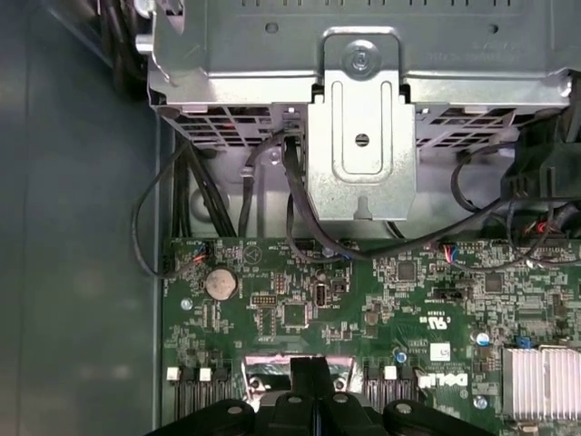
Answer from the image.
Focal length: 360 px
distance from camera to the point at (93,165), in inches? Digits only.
6.4
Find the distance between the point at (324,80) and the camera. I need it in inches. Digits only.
6.3
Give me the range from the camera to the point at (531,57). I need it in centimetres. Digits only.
16.0
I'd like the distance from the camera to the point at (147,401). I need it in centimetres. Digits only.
22.3
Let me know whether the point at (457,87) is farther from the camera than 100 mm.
yep
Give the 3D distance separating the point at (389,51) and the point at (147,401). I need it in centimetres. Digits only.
24.0
